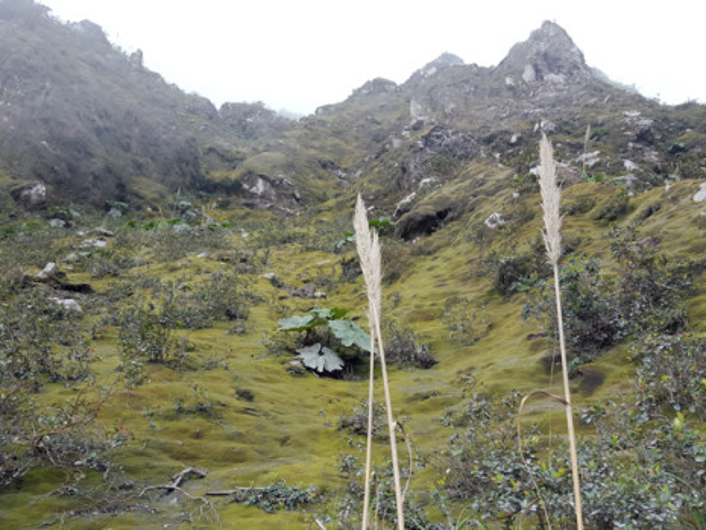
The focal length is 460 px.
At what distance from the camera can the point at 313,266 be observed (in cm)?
1879

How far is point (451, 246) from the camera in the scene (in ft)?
50.5

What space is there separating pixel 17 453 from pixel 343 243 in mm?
18041

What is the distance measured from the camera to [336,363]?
8571 millimetres

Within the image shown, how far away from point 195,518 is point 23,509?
1.24 meters

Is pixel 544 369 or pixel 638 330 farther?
pixel 544 369

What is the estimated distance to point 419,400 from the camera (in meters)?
6.79

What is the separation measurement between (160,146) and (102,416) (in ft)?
149

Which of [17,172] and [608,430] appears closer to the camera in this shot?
[608,430]

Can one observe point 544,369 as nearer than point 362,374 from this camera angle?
Yes

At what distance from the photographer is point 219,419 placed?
560 centimetres

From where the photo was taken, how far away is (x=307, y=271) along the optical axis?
18.2 metres

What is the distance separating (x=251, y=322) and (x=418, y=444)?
617 centimetres

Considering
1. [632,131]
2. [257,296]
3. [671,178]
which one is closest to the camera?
[257,296]

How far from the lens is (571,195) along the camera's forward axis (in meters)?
12.7

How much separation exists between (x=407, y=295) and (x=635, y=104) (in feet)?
133

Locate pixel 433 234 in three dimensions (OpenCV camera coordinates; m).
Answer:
(3.15, -1.18, 17.73)

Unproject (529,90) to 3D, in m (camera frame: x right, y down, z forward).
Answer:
(21.77, -21.53, 55.87)

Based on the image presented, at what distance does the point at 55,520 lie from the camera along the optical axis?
3.36m

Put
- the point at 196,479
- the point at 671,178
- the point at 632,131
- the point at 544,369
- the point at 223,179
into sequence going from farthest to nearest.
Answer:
the point at 223,179 → the point at 632,131 → the point at 671,178 → the point at 544,369 → the point at 196,479

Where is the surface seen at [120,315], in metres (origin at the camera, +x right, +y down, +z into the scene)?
(-4.02, 0.87, 8.02)

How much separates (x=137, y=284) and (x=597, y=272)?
11.1m

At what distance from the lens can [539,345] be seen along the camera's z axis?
6.91 meters
